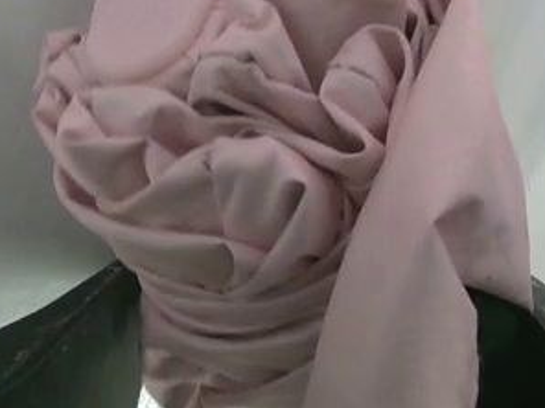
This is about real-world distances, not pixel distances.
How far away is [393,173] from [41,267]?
2.95 inches

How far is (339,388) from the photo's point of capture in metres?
0.094

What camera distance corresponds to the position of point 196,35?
102 millimetres

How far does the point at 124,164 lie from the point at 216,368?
3.7cm

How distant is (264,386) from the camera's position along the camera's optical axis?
11.7 centimetres

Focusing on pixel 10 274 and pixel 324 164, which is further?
pixel 10 274

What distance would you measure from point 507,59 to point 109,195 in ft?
0.432

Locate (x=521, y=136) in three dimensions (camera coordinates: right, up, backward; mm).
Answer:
(78, 21, -220)

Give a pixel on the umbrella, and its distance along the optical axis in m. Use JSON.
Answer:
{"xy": [253, 177], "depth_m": 0.096}

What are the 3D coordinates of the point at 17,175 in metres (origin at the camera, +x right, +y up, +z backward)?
(-0.044, 0.005, -0.126)

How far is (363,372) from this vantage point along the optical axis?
3.66 inches

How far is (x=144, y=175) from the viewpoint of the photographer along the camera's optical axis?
10.3cm

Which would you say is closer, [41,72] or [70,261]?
[41,72]

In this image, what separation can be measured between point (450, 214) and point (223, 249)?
3.2cm

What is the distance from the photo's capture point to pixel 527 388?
10.7cm

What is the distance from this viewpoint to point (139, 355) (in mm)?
142

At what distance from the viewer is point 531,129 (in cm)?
22.1

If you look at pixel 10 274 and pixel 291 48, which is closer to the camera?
pixel 291 48
